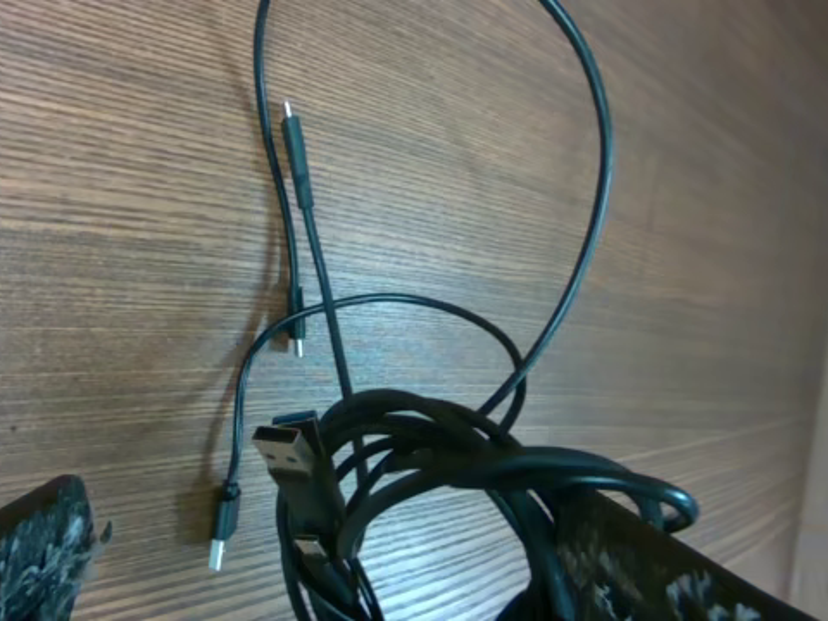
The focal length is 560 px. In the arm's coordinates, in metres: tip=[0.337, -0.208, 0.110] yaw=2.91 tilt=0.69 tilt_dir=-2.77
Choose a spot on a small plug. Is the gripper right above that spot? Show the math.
Small plug: pixel (232, 490)
Going straight down, the gripper lands at: (132, 380)
Error right in the picture ~ 0.037 m
Error up in the picture ~ -0.048 m
Picture right, in the arm's axes = (cos(yaw), sin(yaw)) = (cos(2.91), sin(2.91)) = (-0.973, 0.230)
Picture up, in the arm's axes = (-sin(yaw), cos(yaw)) = (-0.230, -0.973)
Move = error right * picture right + error up * picture up = 0.037 * (-0.973, 0.230) + (-0.048) * (-0.230, -0.973) = (-0.025, 0.055) m
Target = tip + move = (0.337, -0.208) + (-0.025, 0.055) = (0.312, -0.153) m
Distance to move = sqrt((-0.025)**2 + 0.055**2) = 0.060 m
Lined up (within 0.02 m)? 0.060 >= 0.02, so no
